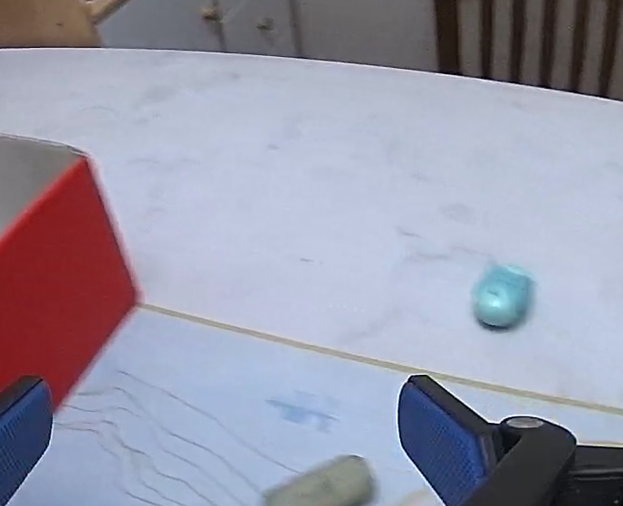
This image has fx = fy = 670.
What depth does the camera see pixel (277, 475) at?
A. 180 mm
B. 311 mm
B
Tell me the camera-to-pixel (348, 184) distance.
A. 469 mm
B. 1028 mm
A
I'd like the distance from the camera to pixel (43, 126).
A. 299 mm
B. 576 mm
B
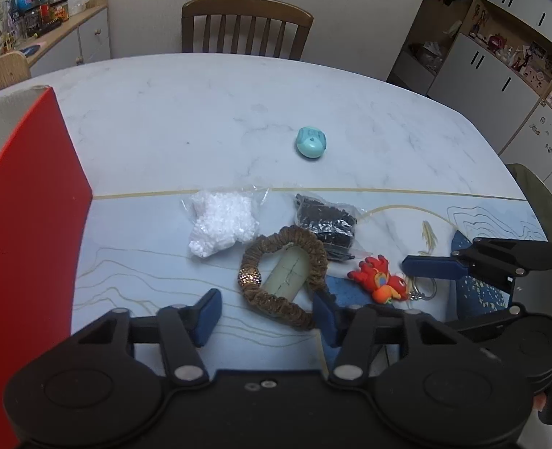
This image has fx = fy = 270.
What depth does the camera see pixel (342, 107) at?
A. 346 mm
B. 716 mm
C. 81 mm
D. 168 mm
A
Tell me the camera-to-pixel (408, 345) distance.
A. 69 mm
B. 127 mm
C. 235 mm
A
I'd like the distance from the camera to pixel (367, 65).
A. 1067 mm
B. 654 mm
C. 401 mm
A
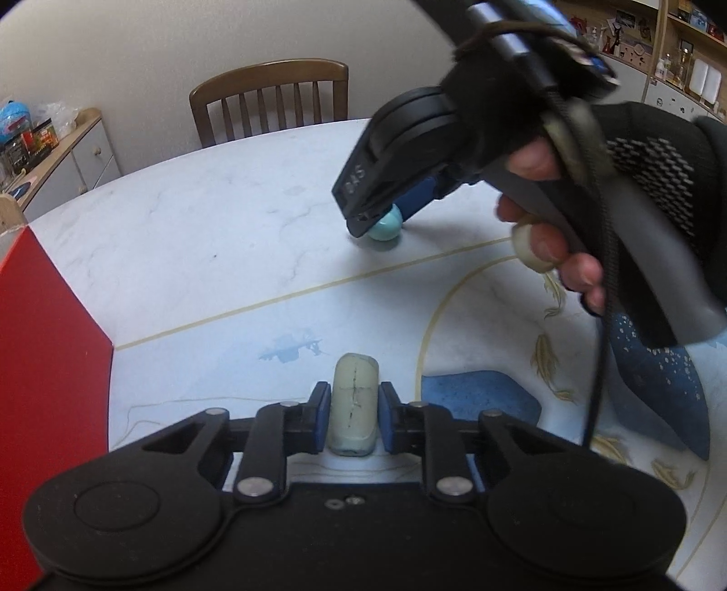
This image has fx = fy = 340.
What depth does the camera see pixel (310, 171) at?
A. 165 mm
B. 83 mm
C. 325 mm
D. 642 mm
C
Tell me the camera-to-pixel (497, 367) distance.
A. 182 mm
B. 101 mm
A
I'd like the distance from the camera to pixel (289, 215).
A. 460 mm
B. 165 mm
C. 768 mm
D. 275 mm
D
